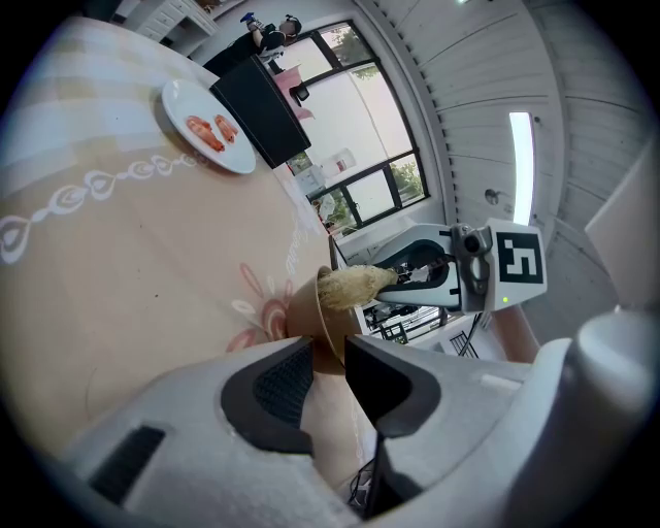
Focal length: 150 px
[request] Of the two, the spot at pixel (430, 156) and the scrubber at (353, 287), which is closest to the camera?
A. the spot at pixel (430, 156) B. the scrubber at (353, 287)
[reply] B
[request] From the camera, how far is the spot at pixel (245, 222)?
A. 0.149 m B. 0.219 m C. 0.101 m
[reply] A
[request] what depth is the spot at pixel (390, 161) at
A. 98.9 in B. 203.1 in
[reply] A
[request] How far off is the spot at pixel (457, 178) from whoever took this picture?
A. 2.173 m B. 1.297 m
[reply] A
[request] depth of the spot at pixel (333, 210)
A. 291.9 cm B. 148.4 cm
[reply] A
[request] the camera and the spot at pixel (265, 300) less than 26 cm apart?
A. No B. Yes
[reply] B
